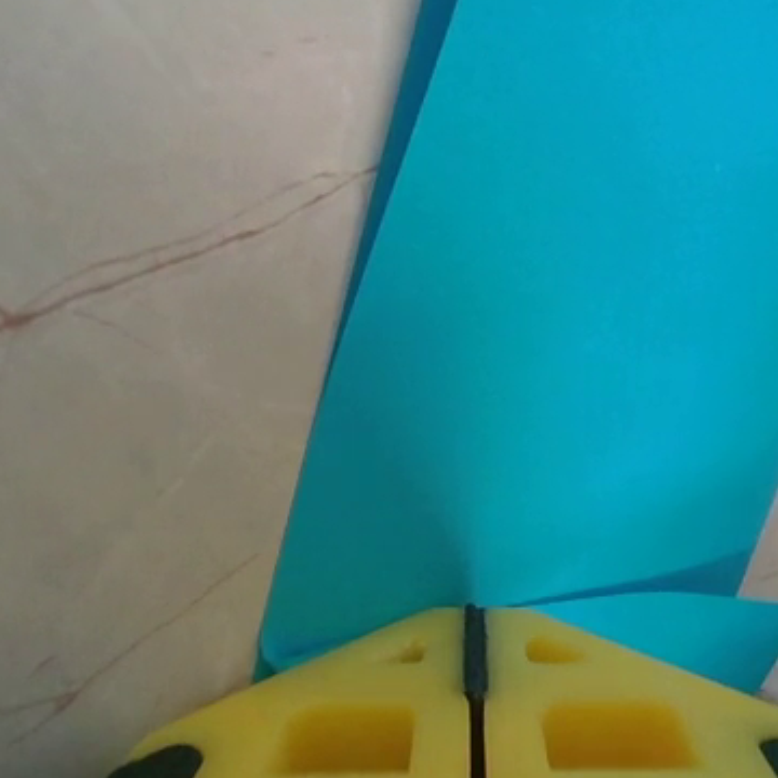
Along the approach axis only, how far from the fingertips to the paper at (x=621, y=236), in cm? 1.9 centimetres
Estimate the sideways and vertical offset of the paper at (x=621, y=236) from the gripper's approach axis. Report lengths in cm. 1.6 centimetres right; 4.1 centimetres up
